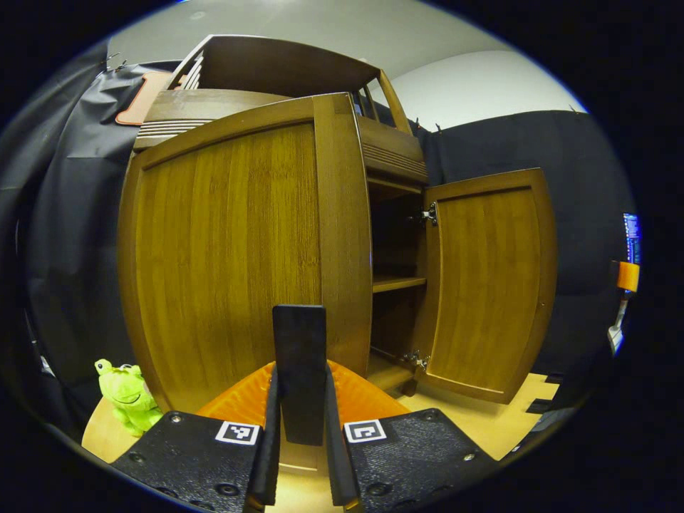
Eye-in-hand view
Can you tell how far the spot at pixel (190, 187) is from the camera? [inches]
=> Around 6.3 inches.
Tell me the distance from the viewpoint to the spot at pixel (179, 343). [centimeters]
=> Around 16.0 centimeters.
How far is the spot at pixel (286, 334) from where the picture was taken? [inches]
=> Around 4.3 inches.
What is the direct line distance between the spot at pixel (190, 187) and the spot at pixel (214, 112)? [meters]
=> Around 0.180 meters.
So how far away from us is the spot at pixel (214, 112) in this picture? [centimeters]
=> Around 22.3 centimeters.
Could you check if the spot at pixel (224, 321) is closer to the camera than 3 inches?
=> No.
